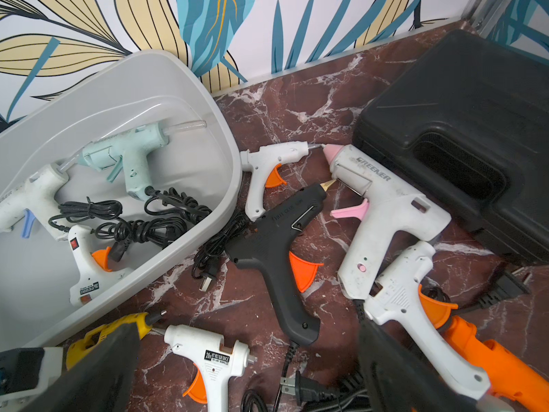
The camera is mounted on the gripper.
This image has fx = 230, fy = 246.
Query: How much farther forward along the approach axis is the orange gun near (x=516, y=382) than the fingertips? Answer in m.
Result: approximately 0.060 metres
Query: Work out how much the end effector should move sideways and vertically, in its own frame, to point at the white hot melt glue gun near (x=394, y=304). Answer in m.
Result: right: 0.155 metres / down: 0.110 metres
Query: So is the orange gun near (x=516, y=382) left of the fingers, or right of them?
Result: right
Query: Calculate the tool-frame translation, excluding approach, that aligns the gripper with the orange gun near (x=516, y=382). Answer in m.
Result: right: 0.245 metres / down: 0.143 metres
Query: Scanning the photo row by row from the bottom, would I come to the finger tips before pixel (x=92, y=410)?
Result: no
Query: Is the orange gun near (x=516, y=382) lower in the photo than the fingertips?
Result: yes
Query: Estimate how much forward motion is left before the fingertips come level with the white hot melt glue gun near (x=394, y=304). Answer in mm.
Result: approximately 112 millimetres
